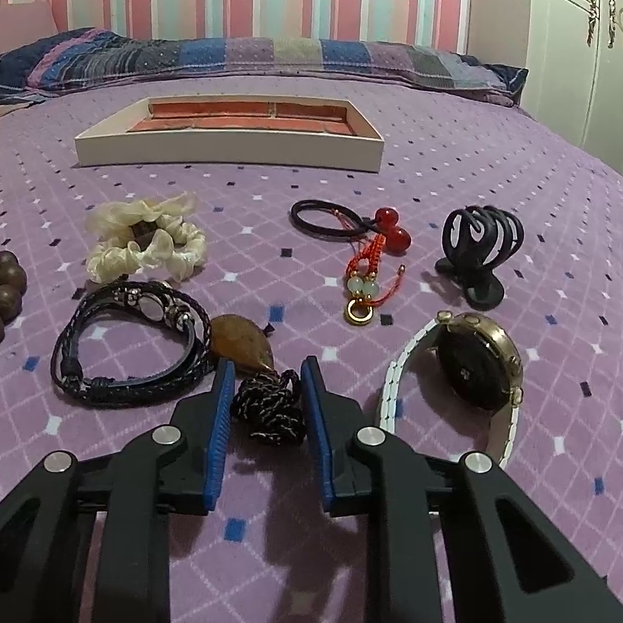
Am I right that the brown pendant is wider than 0.05 m?
A. Yes
B. No
B
Between the white-strapped watch and the brown pendant, which is further from where the shot was taken?
A. the white-strapped watch
B. the brown pendant
B
Can you estimate how far the brown pendant at x=239, y=341 is from the white-strapped watch at x=480, y=362?
A. 0.135 m
B. 0.272 m
C. 0.095 m
D. 0.192 m
C
